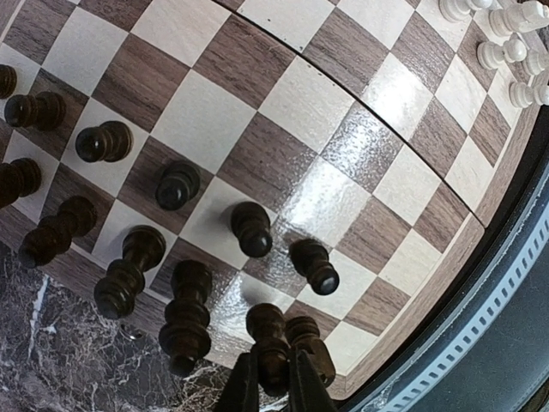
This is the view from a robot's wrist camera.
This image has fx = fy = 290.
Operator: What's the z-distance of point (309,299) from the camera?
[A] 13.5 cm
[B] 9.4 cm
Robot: [A]
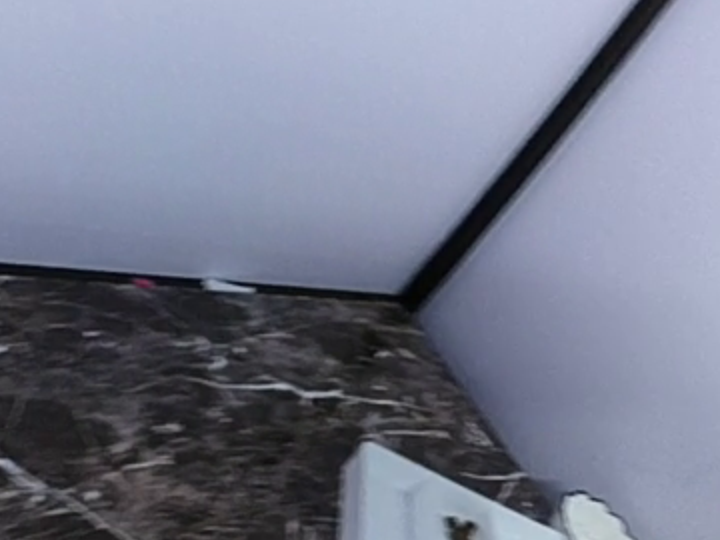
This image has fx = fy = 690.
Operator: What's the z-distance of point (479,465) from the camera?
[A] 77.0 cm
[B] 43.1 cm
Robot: [A]
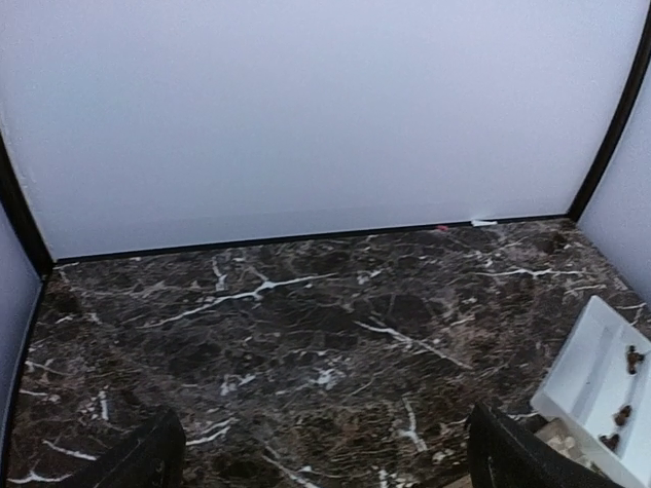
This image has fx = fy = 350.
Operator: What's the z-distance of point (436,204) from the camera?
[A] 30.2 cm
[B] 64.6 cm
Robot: [B]
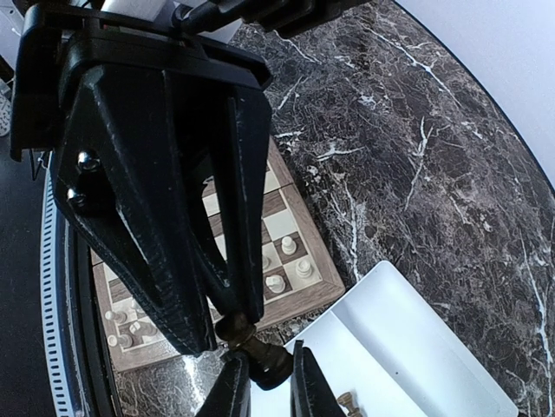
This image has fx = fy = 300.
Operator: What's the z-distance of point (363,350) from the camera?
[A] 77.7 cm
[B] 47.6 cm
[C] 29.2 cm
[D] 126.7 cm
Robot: [C]
